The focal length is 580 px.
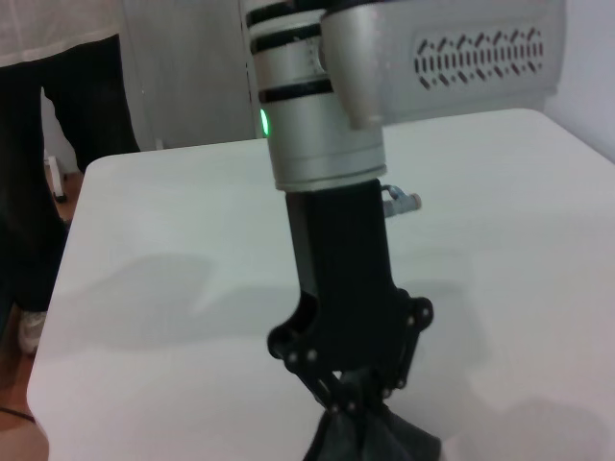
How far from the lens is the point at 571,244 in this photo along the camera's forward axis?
1.733 feet

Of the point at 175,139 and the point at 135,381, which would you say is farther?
the point at 175,139

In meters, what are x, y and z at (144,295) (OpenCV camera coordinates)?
(-0.144, 0.054, 0.497)

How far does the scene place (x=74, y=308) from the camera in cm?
48.5

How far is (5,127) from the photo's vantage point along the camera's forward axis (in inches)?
45.30

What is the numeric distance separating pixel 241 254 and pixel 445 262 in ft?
0.608

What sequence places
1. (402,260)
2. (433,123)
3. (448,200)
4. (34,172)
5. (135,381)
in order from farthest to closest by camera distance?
1. (34,172)
2. (433,123)
3. (448,200)
4. (402,260)
5. (135,381)

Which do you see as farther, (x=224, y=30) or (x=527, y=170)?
(x=224, y=30)

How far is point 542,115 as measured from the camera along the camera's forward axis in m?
0.750

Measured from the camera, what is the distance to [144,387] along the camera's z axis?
0.413 meters

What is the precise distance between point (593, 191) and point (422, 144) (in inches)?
7.70

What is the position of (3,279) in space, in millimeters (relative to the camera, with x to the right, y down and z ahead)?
(-721, 111, 1363)

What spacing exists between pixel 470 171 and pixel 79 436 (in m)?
0.461

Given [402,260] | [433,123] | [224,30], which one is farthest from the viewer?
[224,30]

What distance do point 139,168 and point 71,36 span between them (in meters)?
0.505

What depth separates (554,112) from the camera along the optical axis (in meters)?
0.755

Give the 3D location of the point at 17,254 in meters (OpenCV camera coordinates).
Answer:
(-0.667, 0.051, 1.322)

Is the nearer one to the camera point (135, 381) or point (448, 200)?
point (135, 381)

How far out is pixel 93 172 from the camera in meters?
0.680

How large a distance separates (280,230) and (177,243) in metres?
0.099

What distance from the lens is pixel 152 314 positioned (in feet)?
1.561

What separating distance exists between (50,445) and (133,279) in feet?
0.553

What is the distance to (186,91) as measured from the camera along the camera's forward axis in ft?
6.080
